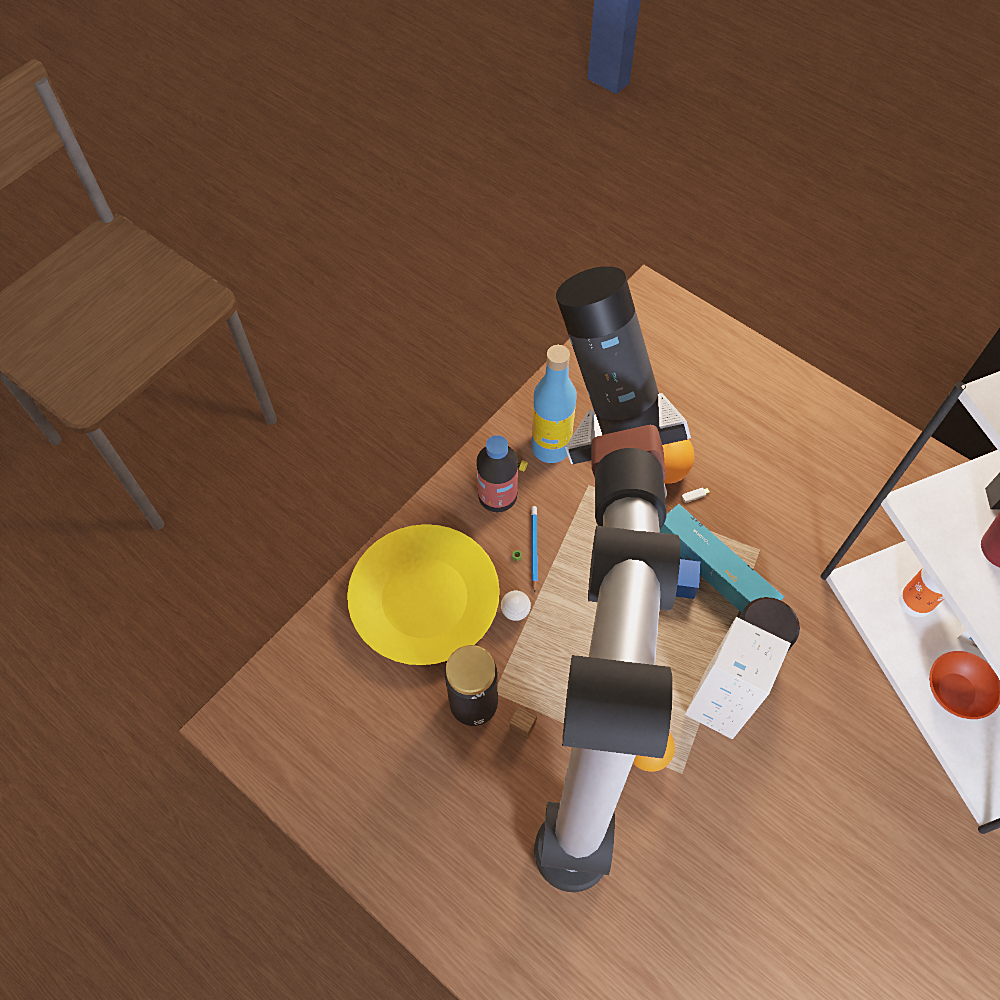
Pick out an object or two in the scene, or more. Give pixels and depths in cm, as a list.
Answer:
- box (717, 561): 133.0 cm
- pencil (534, 545): 138.4 cm

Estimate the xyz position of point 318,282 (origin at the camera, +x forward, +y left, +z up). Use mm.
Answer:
(2664, 500, 599)

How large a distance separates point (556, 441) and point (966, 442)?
1.32 metres

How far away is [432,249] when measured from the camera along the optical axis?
8.922 ft

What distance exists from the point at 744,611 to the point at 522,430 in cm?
45.2

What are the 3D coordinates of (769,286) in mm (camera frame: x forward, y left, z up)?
(2651, -739, 585)

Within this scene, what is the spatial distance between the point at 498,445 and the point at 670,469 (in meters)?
0.26

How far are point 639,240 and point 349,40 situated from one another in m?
1.24

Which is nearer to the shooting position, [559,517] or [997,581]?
[997,581]

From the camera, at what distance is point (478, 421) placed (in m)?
2.44

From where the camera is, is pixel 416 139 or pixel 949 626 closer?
pixel 949 626

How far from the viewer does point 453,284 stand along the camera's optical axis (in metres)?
2.66

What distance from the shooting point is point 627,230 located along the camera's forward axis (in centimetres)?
275.1

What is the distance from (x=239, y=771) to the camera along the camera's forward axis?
4.071ft

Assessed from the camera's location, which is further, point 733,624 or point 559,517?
point 559,517

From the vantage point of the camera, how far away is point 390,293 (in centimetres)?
264.4

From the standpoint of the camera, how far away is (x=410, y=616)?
1.34 meters

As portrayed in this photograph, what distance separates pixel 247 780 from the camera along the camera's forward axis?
1.24 meters
